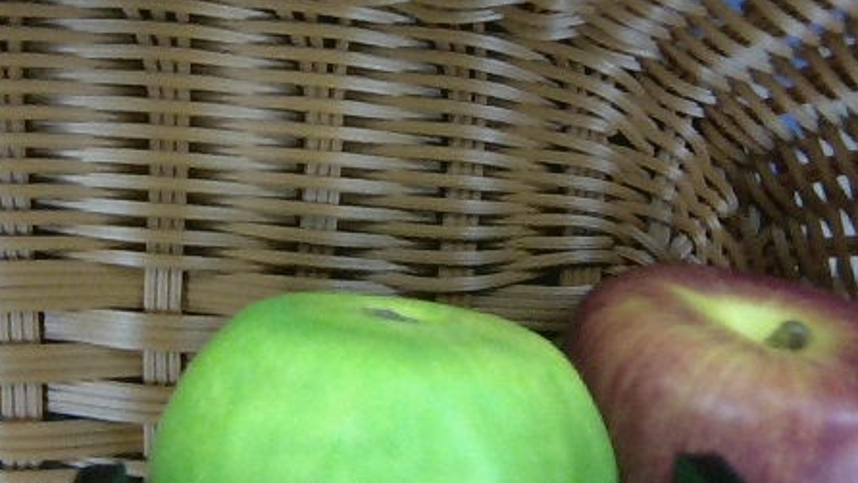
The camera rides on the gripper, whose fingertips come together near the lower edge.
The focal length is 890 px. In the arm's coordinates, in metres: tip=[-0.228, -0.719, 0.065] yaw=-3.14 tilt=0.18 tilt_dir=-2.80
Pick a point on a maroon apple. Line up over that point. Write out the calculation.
Maroon apple: pixel (776, 376)
Spot straight below the gripper: (394, 478)
Gap right in the image ≈ 0.065 m
Gap up in the image ≈ 0.018 m
Image right, in the arm's axes = (cos(yaw), sin(yaw)) = (cos(-3.14), sin(-3.14)) = (-1.000, -0.002)
Image up, in the arm's axes = (-sin(yaw), cos(yaw)) = (0.002, -1.000)
Move = gap right × image right + gap up × image up = 0.065 × (-1.000, -0.002) + 0.018 × (0.002, -1.000) = (-0.065, -0.018) m
Goal = tip + move = (-0.228, -0.719) + (-0.065, -0.018) = (-0.293, -0.737) m
Distance to move = √((-0.065)² + (-0.018)²) = 0.067 m
Lined up already (within 0.02 m)? 0.067 ≥ 0.02, so no
